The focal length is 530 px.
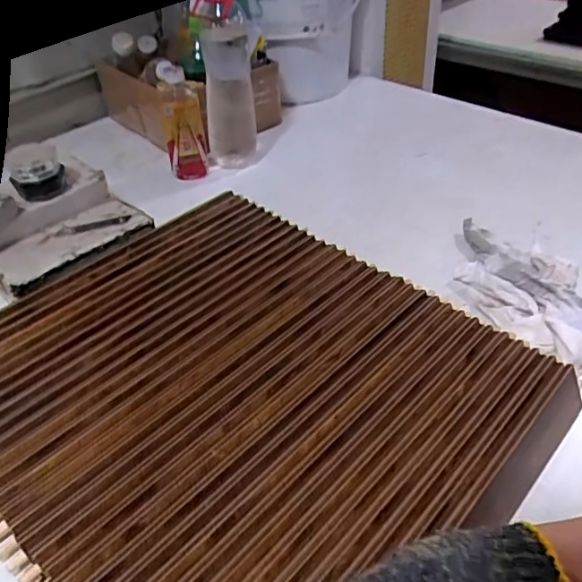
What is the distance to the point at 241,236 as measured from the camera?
72.0 centimetres

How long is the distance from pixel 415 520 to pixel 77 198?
0.62m

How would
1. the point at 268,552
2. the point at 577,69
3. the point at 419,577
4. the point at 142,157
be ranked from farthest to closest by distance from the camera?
1. the point at 577,69
2. the point at 142,157
3. the point at 268,552
4. the point at 419,577

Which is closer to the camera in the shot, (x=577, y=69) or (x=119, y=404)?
(x=119, y=404)

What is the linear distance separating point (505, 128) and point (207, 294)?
76.7 centimetres

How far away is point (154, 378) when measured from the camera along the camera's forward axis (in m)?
0.54

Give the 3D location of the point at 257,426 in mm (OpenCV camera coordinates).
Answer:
(-31, 125, 492)

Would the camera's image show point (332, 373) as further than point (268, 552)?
Yes

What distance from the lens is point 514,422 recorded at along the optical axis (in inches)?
19.35

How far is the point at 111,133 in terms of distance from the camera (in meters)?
1.05

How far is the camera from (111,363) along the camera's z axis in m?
0.56

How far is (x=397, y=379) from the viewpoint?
0.53 meters

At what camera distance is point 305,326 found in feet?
1.94

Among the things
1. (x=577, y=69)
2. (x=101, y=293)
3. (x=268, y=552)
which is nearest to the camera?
(x=268, y=552)

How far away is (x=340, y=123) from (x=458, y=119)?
241 mm

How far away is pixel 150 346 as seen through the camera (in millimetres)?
577

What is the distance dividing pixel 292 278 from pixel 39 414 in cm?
30.8

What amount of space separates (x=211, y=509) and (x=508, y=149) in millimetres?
891

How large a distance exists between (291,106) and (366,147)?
9.07 inches

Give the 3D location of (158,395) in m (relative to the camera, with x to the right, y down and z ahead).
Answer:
(-0.130, 0.103, 0.526)

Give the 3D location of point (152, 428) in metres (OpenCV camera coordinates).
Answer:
(-0.128, 0.128, 0.495)

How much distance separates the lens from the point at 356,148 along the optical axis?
104.1 centimetres

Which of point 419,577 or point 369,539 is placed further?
point 369,539
